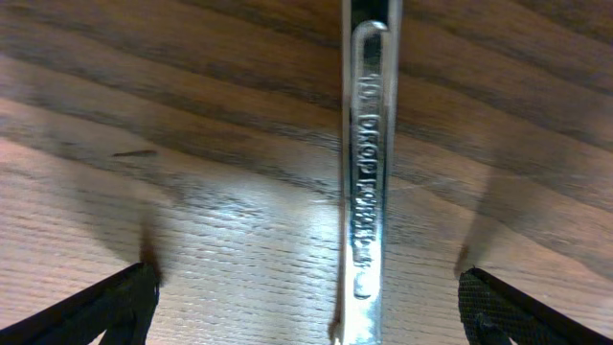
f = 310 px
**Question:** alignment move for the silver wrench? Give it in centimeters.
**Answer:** Right: 1.3 cm, up: 7.3 cm.

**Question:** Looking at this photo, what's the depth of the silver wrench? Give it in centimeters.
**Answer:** 5.9 cm.

